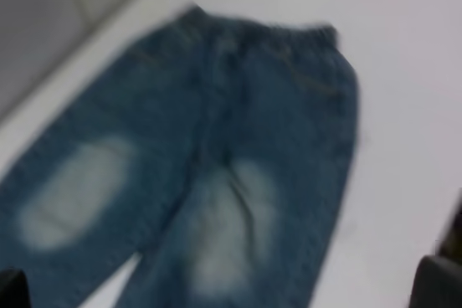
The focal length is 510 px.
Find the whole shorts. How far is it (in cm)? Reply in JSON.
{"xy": [198, 161], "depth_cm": 51.6}
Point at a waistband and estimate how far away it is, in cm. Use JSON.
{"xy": [195, 21], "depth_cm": 61.1}
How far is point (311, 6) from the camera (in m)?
0.606
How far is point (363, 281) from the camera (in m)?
0.448
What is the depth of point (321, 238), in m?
0.466
